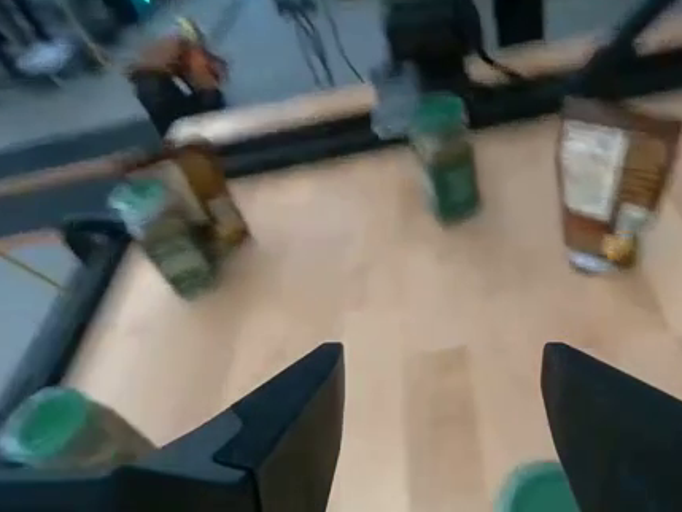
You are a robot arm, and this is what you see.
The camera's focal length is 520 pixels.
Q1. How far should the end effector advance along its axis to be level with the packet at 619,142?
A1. 256 millimeters or so.

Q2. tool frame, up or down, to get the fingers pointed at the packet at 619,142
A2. The gripper should go up.

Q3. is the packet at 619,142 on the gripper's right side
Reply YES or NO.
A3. YES

